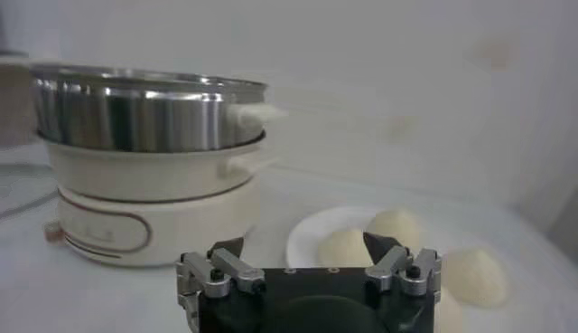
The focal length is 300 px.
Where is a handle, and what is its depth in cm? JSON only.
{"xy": [251, 115], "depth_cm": 32.9}
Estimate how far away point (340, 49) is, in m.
0.674
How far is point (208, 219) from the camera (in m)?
0.331
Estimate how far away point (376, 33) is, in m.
0.648
